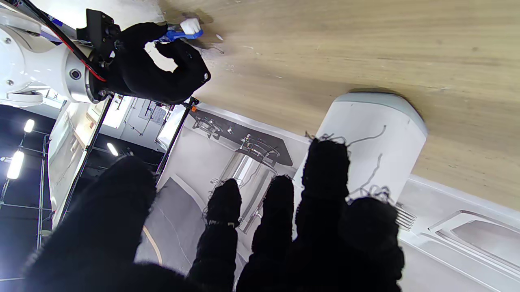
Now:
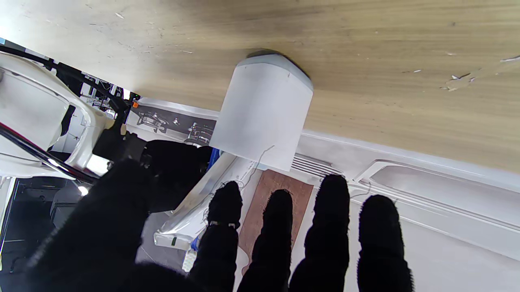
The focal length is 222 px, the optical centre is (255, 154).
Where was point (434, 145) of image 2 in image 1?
out of view
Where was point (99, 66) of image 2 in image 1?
hidden
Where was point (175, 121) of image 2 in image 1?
[229, 130]
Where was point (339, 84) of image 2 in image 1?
[463, 135]
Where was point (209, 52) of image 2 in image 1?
[303, 80]
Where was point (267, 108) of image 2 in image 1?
[377, 157]
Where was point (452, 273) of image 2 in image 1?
out of view
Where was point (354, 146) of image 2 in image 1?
[434, 189]
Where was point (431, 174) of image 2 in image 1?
out of view
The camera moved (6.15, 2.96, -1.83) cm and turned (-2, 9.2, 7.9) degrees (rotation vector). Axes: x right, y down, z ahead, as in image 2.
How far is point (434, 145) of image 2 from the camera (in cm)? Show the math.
In image 1: out of view, so can't triangulate
Depth by eye ≈ 37.6 cm
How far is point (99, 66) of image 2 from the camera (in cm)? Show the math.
In image 1: hidden, so can't triangulate
Depth by eye ≈ 60.9 cm
